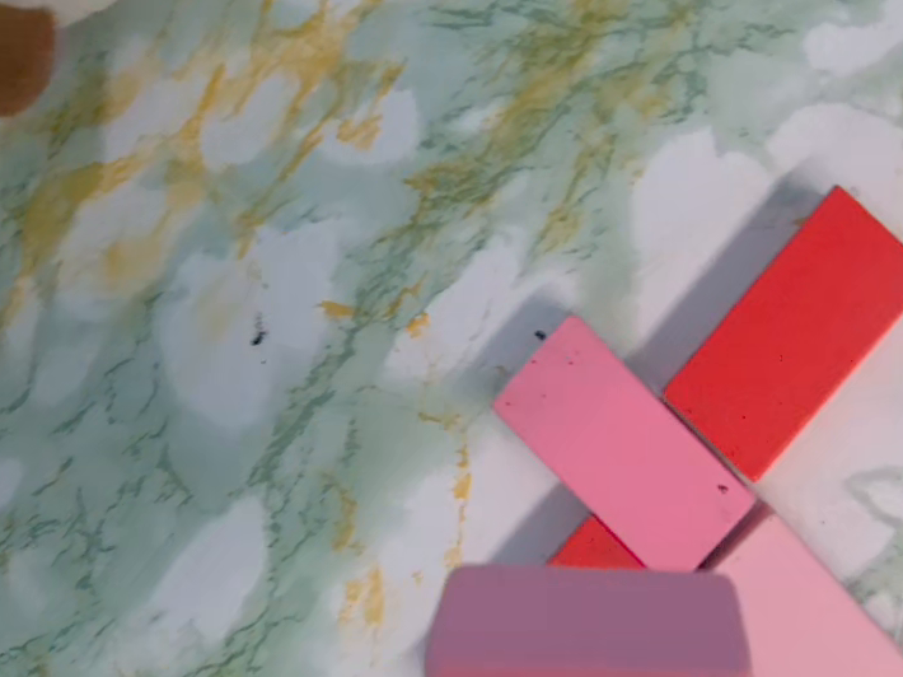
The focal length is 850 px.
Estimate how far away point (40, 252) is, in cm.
23.0
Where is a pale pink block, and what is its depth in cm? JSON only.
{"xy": [580, 410], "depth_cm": 20.3}
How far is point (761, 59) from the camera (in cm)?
21.0
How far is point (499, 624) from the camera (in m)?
0.077
